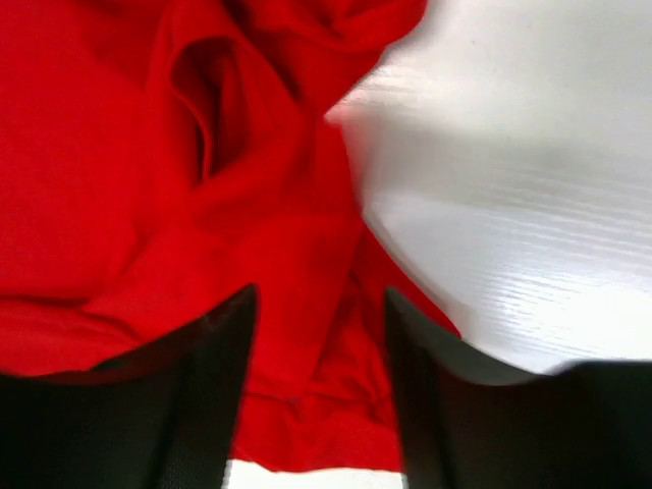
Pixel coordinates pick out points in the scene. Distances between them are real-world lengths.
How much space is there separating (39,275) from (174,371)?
23.8cm

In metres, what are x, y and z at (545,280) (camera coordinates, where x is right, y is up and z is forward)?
(0.100, -0.019, 0.189)

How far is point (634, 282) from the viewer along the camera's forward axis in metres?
0.181

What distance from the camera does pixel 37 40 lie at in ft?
0.591

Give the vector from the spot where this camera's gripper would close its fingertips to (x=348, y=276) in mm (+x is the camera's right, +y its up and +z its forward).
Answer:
(13, 2, 49)

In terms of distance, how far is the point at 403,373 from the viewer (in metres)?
0.098

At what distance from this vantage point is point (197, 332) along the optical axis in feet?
0.318

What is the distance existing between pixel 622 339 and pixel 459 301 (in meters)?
0.079

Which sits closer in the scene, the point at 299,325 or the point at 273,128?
the point at 273,128

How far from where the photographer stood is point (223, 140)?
174 mm

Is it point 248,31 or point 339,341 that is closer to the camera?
point 248,31

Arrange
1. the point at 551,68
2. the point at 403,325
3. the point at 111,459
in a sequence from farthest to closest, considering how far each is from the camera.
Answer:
the point at 551,68 → the point at 403,325 → the point at 111,459

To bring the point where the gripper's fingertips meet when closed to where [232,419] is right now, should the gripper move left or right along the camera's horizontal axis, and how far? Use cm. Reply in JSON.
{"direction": "left", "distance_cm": 2.3}

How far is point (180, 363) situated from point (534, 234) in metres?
0.162

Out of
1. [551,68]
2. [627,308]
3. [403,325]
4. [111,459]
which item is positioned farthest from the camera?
[627,308]

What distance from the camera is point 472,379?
0.211ft

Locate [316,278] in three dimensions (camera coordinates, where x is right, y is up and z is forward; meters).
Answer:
(-0.009, -0.018, 0.197)

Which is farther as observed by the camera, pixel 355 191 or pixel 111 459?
pixel 355 191

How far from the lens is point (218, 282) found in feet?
0.666

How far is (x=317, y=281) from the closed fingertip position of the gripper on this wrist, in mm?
48

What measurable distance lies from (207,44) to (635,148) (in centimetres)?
17.7

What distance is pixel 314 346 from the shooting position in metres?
0.209

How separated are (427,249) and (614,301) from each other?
9.0 cm

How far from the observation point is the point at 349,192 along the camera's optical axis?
0.185m

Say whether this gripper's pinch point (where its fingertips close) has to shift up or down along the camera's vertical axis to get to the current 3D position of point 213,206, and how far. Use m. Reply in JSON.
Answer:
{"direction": "up", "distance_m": 0.034}

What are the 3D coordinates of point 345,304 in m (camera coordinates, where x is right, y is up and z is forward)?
(0.005, -0.032, 0.204)
